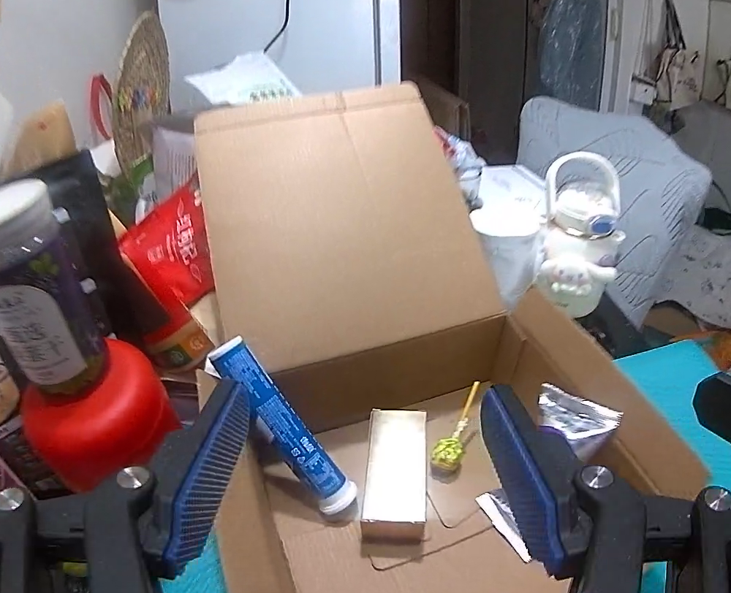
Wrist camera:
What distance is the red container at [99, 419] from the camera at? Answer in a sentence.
Seen from the camera, the red container at [99, 419] lies at a depth of 215 mm.
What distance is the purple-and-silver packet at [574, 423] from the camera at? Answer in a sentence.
Seen from the camera, the purple-and-silver packet at [574, 423] lies at a depth of 278 mm.
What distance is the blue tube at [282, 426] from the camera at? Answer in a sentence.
Seen from the camera, the blue tube at [282, 426] lies at a depth of 294 mm.
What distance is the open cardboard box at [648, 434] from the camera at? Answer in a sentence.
Seen from the camera, the open cardboard box at [648, 434] lies at a depth of 241 mm.
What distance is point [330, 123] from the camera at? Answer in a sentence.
Seen from the camera, point [330, 123] lies at a depth of 395 mm.
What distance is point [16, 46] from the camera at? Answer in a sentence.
Seen from the camera, point [16, 46] lies at a depth of 381 mm.
